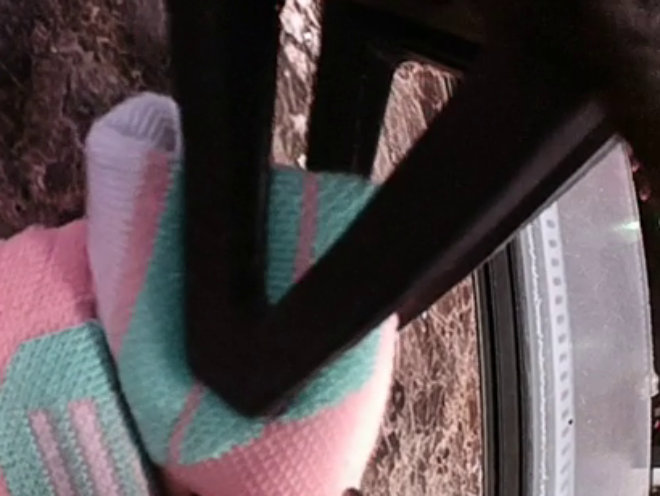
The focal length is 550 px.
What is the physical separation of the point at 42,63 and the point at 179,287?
0.183 ft

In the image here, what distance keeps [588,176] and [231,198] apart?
41.1 centimetres

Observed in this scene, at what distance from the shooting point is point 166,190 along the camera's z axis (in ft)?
0.25

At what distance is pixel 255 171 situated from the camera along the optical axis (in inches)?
2.91

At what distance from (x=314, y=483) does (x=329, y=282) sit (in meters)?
0.03

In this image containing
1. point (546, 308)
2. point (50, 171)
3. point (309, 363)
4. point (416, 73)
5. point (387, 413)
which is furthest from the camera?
point (546, 308)

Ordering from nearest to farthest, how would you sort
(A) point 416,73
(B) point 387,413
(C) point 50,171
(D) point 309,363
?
(D) point 309,363, (C) point 50,171, (B) point 387,413, (A) point 416,73

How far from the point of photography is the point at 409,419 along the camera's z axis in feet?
0.57

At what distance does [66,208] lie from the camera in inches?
3.73

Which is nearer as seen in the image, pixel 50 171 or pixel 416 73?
pixel 50 171

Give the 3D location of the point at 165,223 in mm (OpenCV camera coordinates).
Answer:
(-24, -4, 77)

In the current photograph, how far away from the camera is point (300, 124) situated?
151mm

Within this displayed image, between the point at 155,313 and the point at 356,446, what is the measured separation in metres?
0.04

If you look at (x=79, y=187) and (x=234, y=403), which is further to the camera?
(x=79, y=187)

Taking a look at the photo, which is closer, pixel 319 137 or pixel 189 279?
pixel 189 279

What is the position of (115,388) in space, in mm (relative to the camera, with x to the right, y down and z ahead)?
(-33, 22, 79)

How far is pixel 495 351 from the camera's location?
0.23 meters

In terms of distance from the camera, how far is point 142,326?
7.7cm

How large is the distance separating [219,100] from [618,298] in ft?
1.55

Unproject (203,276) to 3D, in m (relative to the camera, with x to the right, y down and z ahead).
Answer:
(-0.017, 0.004, 0.075)

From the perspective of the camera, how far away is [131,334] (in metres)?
0.08

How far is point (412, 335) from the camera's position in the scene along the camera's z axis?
0.591 ft

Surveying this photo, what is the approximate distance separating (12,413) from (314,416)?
0.05 metres
